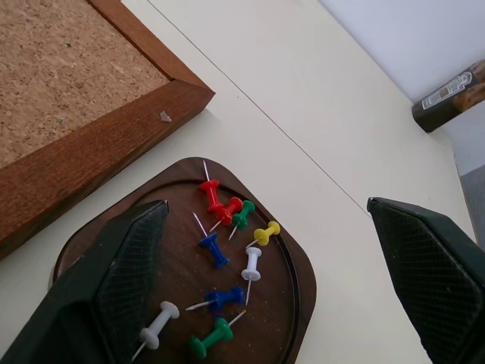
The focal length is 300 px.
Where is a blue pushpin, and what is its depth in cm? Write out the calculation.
Pixel: (216, 299)
Opposite edges: (213, 291), (217, 312)
Size in the image = √((217 - 213)² + (312 - 291)²) = 21 px
Real size ≈ 1.0 cm
Distance = focal length × real size / size in the image = 300 × 1.0 / 21 = 14.3 cm
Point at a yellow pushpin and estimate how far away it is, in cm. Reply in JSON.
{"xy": [261, 235], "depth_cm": 17.2}
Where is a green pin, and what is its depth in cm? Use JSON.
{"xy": [239, 219], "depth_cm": 16.8}
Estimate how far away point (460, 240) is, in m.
0.068
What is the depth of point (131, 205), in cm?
13.2
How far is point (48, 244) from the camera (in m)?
0.116
